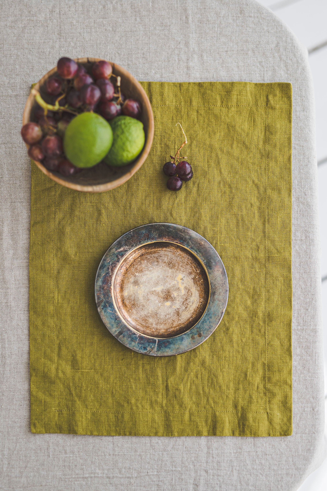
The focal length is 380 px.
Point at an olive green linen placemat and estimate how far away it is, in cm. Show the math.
Pixel: (235, 231)
Edges: (115, 433), (245, 84)
Apparent span = √((245 - 115)² + (433 - 84)²) = 372 px
Actual span ≈ 52.1 cm
Depth = focal length · actual span / apparent span = 380 · 52.1 / 372 = 53.2 cm
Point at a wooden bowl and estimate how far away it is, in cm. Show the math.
Pixel: (101, 170)
Edges: (91, 191), (115, 64)
Apparent span = √((115 - 91)² + (191 - 64)²) = 129 px
Actual span ≈ 15.0 cm
Depth = focal length · actual span / apparent span = 380 · 15.0 / 129 = 44.2 cm
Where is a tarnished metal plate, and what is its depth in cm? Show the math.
Pixel: (161, 289)
Edges: (98, 271), (225, 307)
Apparent span = √((225 - 98)² + (307 - 271)²) = 132 px
Actual span ≈ 18.4 cm
Depth = focal length · actual span / apparent span = 380 · 18.4 / 132 = 53.0 cm
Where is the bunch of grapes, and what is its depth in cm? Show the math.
Pixel: (69, 104)
Edges: (29, 156), (112, 67)
Apparent span = √((112 - 29)² + (156 - 67)²) = 122 px
Actual span ≈ 13.3 cm
Depth = focal length · actual span / apparent span = 380 · 13.3 / 122 = 41.4 cm
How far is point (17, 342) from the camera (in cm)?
54.3
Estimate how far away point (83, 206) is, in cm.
54.0
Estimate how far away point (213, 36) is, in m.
0.539
